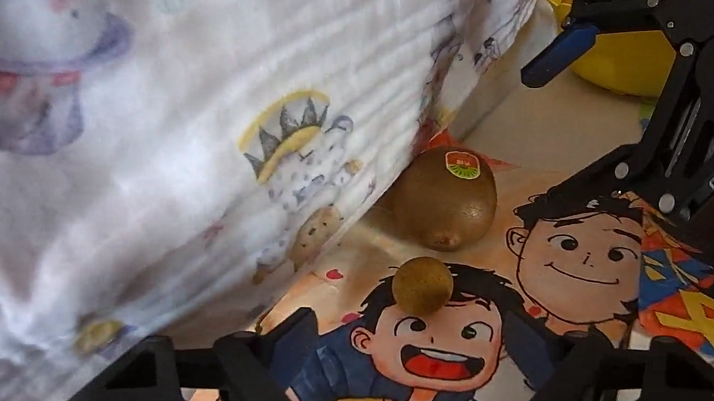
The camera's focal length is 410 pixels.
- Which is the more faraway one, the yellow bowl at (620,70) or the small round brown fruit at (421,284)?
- the yellow bowl
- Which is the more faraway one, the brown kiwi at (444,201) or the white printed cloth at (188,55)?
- the brown kiwi
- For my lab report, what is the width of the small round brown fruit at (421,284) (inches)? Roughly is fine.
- roughly 1 in
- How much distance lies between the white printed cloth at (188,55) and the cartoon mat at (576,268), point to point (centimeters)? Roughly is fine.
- roughly 19 cm
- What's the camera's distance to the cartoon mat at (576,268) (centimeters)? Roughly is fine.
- roughly 20 cm
